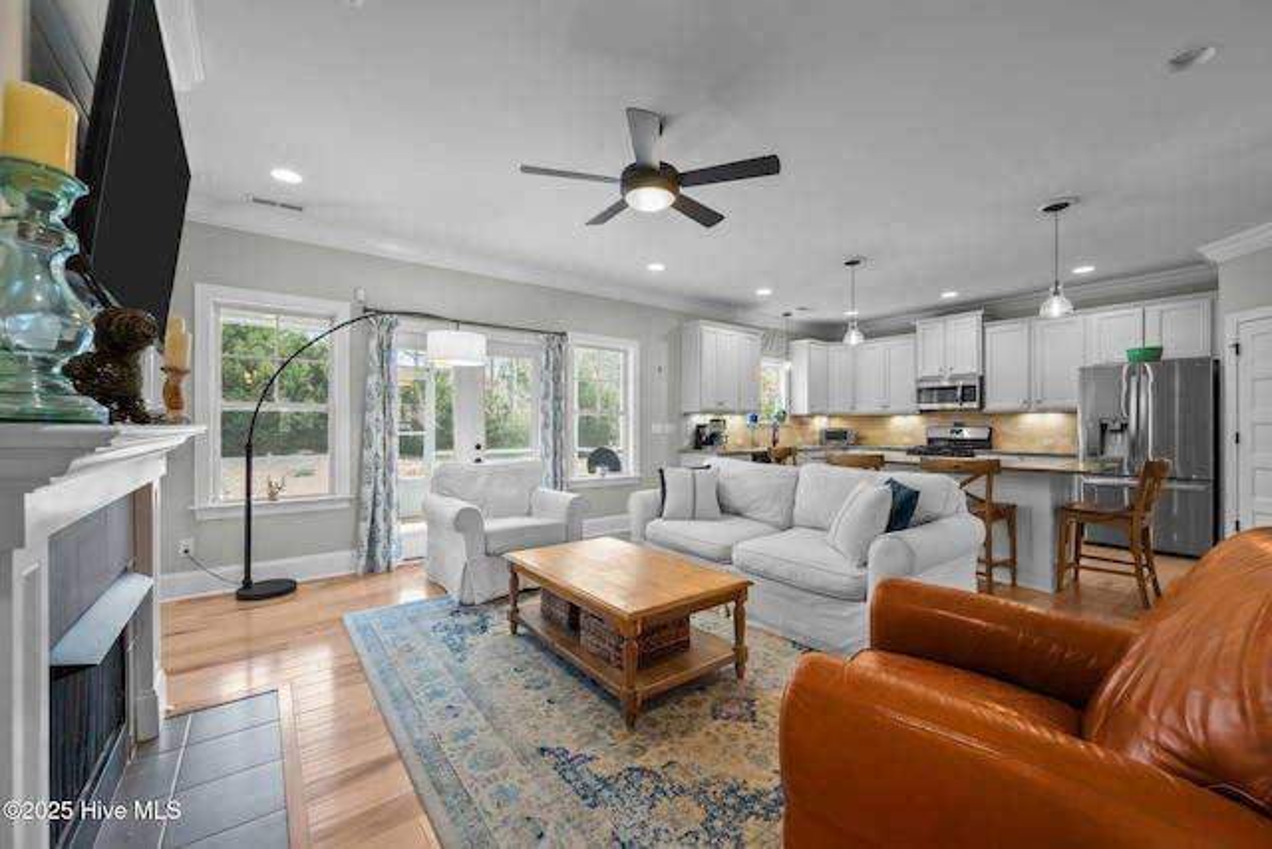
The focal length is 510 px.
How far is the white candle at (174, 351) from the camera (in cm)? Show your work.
Opposite edges: (179, 331), (178, 371)
True span ≈ 15.2 cm
Span in the image = sqrt((179 - 178)^2 + (371 - 331)^2) = 40 px
Depth = focal length * true span / span in the image = 510 * 15.2 / 40 = 193.8 cm
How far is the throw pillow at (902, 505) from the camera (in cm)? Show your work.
Opposite edges: (891, 477), (892, 532)
True span ≈ 30.4 cm
Span in the image = sqrt((892 - 891)^2 + (532 - 477)^2) = 55 px
Depth = focal length * true span / span in the image = 510 * 30.4 / 55 = 281.9 cm
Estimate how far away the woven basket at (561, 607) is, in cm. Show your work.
Opposite edges: (540, 589), (578, 629)
True span ≈ 29.1 cm
Span in the image = sqrt((578 - 540)^2 + (629 - 589)^2) = 55 px
Depth = focal length * true span / span in the image = 510 * 29.1 / 55 = 269.8 cm
